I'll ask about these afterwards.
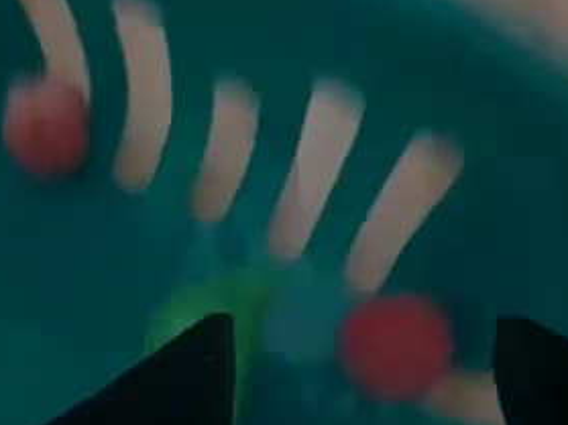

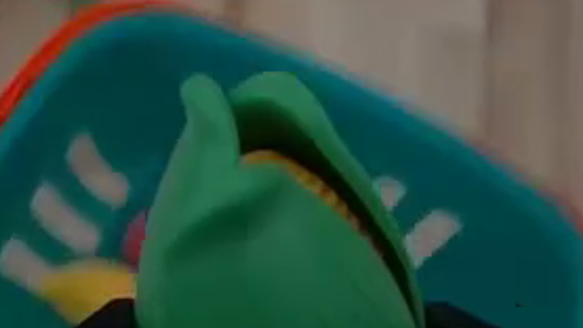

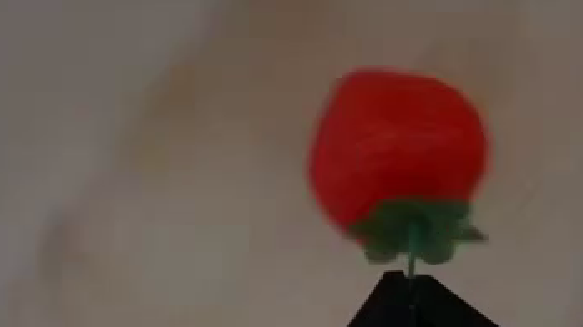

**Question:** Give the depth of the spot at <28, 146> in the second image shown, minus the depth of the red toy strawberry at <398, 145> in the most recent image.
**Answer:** 13 centimetres.

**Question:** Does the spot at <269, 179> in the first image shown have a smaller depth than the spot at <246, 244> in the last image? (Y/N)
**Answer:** N.

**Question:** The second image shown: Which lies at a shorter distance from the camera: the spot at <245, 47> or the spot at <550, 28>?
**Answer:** The spot at <245, 47>.

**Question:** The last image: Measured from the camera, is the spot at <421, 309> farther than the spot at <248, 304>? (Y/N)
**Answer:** N.

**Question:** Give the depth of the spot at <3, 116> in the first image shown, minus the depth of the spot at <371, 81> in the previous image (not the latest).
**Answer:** -17 centimetres.

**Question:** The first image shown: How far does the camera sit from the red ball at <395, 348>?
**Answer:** 19 centimetres.

